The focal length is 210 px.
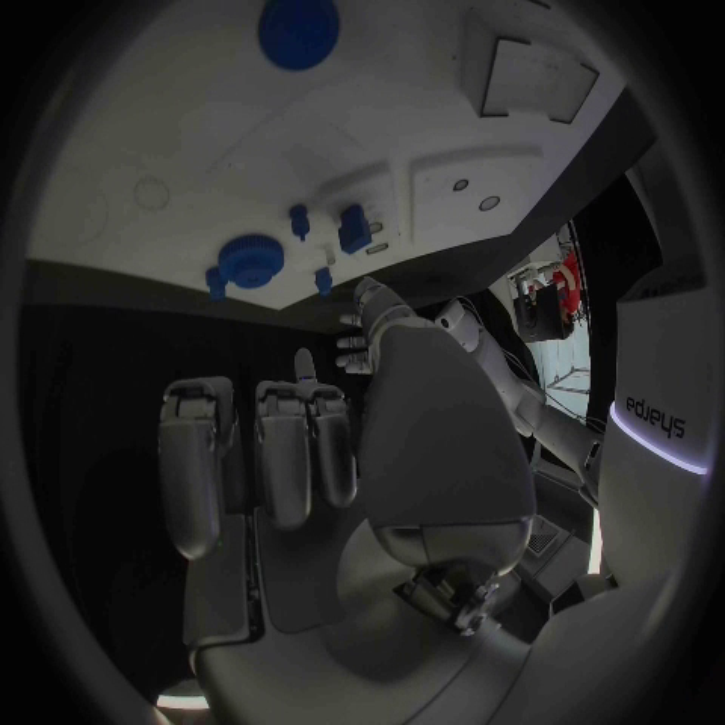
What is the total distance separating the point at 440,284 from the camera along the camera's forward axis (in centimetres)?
44.0

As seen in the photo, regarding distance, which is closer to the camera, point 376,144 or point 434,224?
point 376,144

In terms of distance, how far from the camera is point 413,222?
0.176 meters

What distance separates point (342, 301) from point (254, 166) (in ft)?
1.037

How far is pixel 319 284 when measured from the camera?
239 millimetres

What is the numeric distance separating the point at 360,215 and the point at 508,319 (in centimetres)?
155.3

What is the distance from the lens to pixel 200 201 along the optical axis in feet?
0.292

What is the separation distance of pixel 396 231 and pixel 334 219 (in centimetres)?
7.0

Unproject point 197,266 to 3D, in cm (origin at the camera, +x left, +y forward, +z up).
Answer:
(14.7, 14.3, 7.0)

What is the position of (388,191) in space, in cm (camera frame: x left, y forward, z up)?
(-2.3, 12.9, 10.2)

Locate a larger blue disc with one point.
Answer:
(298,30)

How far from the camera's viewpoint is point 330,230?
6.67 inches

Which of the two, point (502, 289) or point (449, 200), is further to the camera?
point (502, 289)

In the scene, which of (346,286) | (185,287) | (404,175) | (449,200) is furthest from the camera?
(346,286)

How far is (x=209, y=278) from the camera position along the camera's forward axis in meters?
0.155

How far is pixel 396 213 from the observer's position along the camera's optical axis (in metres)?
0.158

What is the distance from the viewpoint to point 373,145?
96mm

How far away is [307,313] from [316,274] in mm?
191
